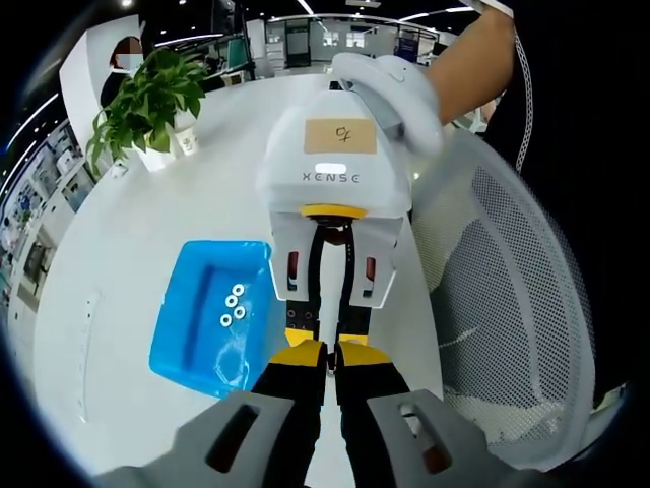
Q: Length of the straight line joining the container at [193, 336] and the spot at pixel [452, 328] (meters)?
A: roughly 0.327 m
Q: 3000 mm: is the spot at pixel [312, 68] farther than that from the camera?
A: yep
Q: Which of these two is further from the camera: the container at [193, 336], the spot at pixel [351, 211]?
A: the container at [193, 336]
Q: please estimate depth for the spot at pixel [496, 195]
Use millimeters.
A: roughly 209 mm
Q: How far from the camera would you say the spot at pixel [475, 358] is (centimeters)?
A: roughly 17.9 cm
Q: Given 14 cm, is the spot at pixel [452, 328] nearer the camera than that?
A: nope
